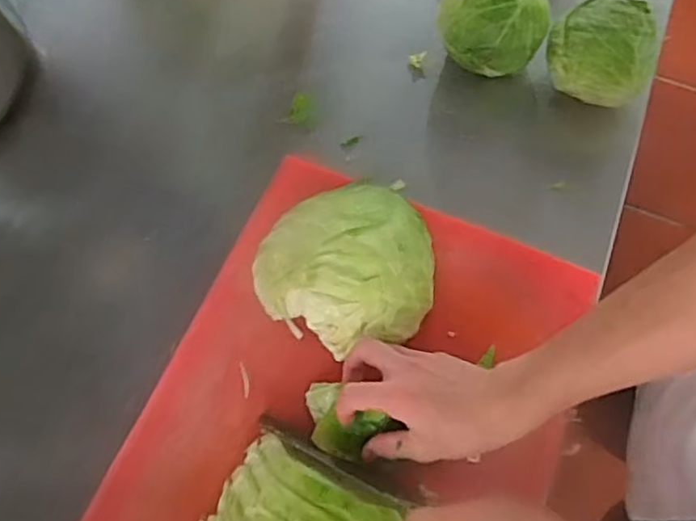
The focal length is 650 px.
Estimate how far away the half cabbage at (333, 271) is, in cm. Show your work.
Opposite edges: (252, 271), (435, 271)
Real span ≈ 16.6 cm
Span in pixels = 435 - 252 = 183 px
Distance from the camera = focal length * real span / span in pixels = 650 * 16.6 / 183 = 59.0 cm
